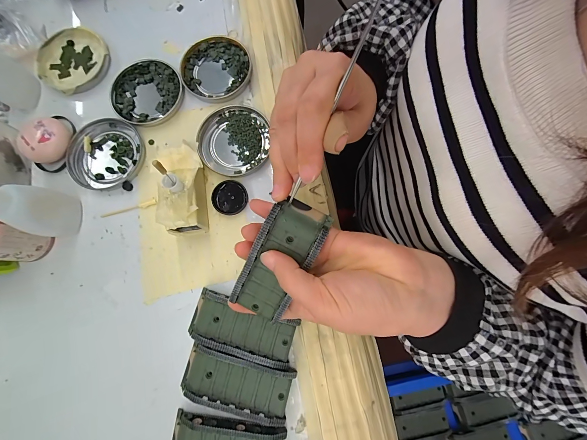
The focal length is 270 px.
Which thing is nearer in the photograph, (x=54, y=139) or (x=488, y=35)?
(x=488, y=35)

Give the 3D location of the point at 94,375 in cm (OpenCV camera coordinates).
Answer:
(-18.9, 14.8, 25.3)

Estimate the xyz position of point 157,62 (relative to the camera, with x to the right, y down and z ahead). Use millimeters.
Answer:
(-155, -179, 303)

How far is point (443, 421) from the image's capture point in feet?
1.411

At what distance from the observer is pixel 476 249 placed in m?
0.178

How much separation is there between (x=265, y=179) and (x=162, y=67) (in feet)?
0.585

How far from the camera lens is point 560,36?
0.446 ft

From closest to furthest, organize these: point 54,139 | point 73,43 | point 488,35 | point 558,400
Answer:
1. point 488,35
2. point 558,400
3. point 54,139
4. point 73,43

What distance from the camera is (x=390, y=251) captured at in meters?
0.171

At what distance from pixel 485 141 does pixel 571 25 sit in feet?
0.203

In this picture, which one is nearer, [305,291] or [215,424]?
[305,291]

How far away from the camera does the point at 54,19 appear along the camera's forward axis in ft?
1.097

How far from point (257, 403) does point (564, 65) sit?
1.009 feet

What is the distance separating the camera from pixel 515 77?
0.510 feet

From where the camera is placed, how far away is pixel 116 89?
0.989 feet

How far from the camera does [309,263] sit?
0.185m

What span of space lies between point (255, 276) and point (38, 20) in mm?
420

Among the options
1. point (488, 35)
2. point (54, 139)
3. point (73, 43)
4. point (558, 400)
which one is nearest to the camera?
point (488, 35)

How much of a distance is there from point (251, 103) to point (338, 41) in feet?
0.381

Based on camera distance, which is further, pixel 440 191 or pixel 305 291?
pixel 440 191

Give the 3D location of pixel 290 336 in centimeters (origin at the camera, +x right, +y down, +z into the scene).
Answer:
(-0.3, 10.5, 24.0)

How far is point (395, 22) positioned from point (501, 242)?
19.2 cm

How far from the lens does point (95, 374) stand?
0.254m
